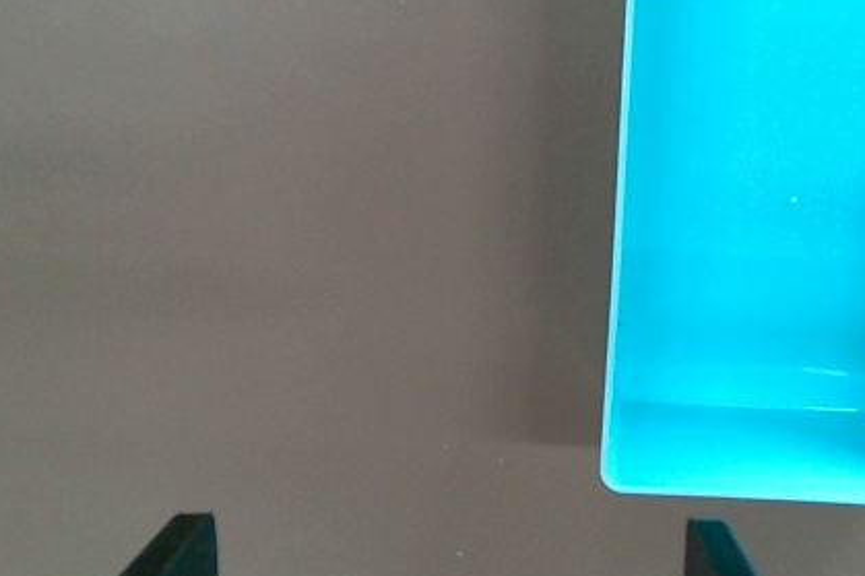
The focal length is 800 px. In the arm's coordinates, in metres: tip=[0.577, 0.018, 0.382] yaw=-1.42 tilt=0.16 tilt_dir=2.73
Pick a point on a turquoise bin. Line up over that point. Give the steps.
Turquoise bin: at (816, 461)
Where the gripper would land: (538, 192)
Offset right in the image ≈ 0.178 m
Offset up in the image ≈ -0.158 m
Image right, in the arm's axes = (cos(yaw), sin(yaw)) = (cos(-1.42), sin(-1.42)) = (0.150, -0.989)
Image up, in the arm's axes = (-sin(yaw), cos(yaw)) = (0.989, 0.150)
Move = offset right * image right + offset up * image up = 0.178 * (0.150, -0.989) + (-0.158) * (0.989, 0.150) = (-0.130, -0.200) m
New position = tip + move = (0.577, 0.018) + (-0.130, -0.200) = (0.447, -0.182) m
Length of the move = sqrt((-0.130)^2 + (-0.200)^2) = 0.239 m
Lined up before the move (within 0.02 m)? 0.239 >= 0.02, so no
